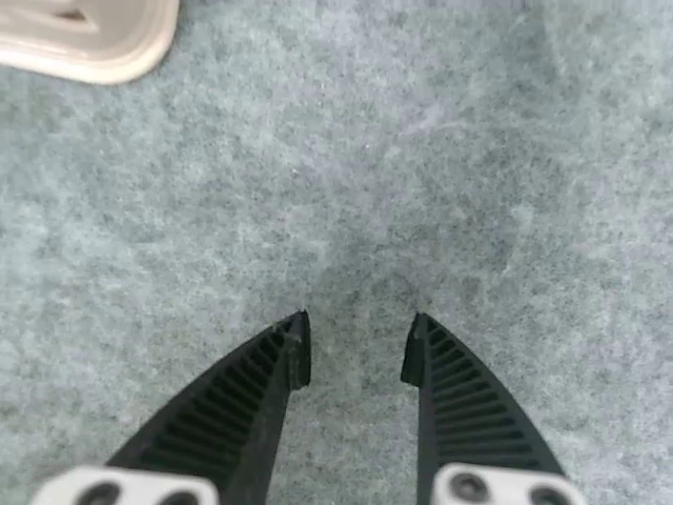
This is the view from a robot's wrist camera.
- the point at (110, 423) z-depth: 12.7 cm
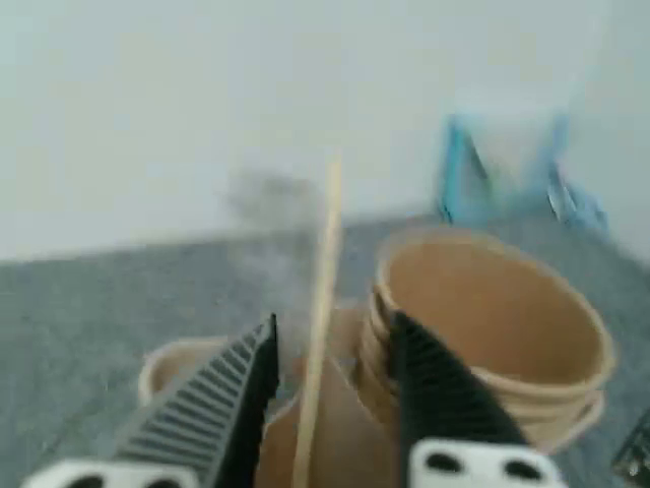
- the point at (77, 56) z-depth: 35.0 cm
